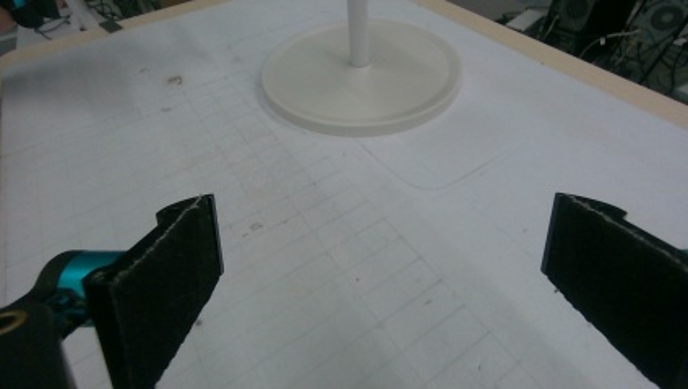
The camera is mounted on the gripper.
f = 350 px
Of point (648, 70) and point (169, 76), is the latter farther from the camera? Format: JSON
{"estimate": false}
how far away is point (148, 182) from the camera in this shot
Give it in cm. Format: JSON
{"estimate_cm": 28.6}
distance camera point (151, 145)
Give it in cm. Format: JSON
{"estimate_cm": 31.7}
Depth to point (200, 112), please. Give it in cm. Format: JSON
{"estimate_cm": 34.7}
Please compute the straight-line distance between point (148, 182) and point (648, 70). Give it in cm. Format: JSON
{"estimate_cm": 171.7}
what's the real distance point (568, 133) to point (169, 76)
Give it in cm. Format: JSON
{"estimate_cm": 40.7}
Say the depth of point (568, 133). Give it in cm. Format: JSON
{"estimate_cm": 29.4}
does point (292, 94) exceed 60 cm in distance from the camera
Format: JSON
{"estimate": false}
